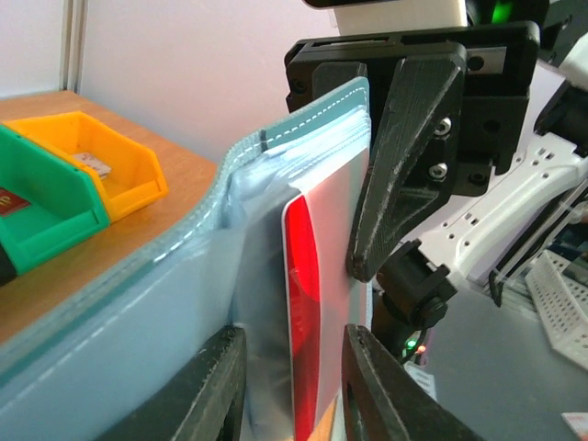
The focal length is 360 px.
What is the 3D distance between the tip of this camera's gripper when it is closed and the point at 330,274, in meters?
0.021

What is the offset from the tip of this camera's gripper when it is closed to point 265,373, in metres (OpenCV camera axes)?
(-0.007, 0.007, -0.002)

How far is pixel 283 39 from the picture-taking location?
644mm

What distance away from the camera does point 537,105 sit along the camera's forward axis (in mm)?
596

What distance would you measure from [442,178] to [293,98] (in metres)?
0.073

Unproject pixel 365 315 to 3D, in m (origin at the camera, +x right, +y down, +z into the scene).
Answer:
(0.028, 0.037, 0.137)

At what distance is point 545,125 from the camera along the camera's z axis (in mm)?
400

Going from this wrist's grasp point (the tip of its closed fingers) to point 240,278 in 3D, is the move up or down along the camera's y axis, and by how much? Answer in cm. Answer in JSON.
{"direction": "up", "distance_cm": 2.1}

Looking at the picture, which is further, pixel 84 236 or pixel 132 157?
pixel 132 157

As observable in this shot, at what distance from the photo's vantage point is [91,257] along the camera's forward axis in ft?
1.421

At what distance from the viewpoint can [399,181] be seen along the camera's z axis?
11.7 cm

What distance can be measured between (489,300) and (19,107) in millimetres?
961

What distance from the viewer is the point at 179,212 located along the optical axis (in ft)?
1.872

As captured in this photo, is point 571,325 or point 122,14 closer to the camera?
point 571,325

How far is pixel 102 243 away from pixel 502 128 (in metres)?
0.460

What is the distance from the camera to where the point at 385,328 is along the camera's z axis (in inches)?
18.11

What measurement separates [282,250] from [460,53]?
3.92 inches

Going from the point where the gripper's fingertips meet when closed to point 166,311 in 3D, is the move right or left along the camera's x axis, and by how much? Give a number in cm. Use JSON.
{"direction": "left", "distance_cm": 2.2}

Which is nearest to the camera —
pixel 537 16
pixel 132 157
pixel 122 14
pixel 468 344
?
pixel 537 16

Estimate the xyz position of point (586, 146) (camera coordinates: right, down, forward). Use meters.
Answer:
(0.313, -0.075, 0.377)

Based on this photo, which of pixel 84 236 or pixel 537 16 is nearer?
pixel 537 16

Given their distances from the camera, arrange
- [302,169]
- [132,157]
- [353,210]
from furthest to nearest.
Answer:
[132,157] > [353,210] > [302,169]

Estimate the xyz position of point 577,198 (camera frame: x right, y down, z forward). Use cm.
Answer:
(50.4, -3.3, 62.7)

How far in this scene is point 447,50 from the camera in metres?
0.127

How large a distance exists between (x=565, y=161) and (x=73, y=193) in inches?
22.26

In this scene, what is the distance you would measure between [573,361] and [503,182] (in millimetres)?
471

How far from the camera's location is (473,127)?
0.484 ft
